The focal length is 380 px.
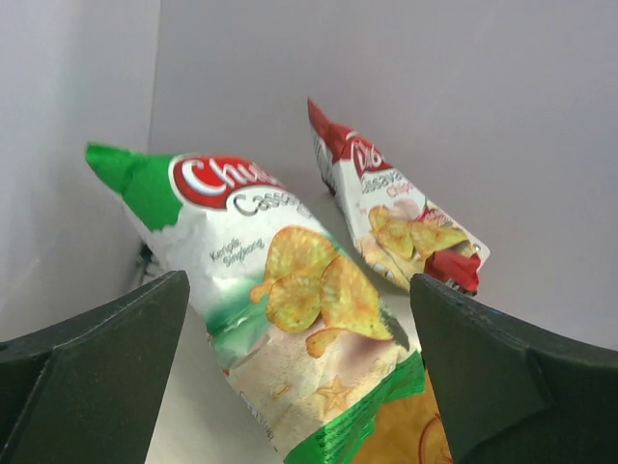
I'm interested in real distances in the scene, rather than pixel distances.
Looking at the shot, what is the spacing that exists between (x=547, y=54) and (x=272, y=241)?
47.9cm

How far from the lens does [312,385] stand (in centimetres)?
20.5

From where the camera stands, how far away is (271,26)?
47.4cm

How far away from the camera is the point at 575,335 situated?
96.0cm

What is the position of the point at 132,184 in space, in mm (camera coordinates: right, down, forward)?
(-116, -35, 259)

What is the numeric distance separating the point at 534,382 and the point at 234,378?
7.31 inches

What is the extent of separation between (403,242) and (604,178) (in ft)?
1.51

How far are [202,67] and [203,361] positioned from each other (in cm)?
40.2

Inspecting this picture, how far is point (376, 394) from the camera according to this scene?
22.7 cm

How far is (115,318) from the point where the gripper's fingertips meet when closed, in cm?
7.1

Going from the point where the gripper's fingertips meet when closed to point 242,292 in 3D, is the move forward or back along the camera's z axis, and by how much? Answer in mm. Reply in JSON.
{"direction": "forward", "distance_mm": 90}

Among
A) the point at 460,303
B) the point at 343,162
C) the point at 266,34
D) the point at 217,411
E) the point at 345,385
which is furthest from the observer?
the point at 266,34

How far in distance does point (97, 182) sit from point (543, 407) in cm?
44.5

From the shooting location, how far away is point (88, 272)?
46.1 centimetres

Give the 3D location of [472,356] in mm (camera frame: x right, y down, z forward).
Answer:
(43, 31, 95)

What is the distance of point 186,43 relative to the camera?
1.605 ft

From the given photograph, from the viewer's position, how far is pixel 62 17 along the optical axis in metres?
0.26

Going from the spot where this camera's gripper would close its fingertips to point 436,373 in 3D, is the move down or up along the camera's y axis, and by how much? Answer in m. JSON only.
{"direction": "down", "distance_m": 0.026}

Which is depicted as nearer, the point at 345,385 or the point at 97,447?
the point at 97,447

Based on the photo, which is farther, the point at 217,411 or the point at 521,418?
the point at 217,411

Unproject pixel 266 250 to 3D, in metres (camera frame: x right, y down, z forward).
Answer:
(-0.023, 0.010, 0.252)

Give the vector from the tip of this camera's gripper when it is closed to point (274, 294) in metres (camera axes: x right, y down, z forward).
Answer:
(-0.016, 0.020, 0.093)

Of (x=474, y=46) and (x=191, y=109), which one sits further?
(x=191, y=109)

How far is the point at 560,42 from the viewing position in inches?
18.81

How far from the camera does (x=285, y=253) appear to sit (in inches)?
10.10

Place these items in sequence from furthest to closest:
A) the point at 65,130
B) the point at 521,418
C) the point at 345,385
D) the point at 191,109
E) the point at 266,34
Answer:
1. the point at 191,109
2. the point at 266,34
3. the point at 65,130
4. the point at 345,385
5. the point at 521,418

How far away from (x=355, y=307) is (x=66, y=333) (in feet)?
0.61
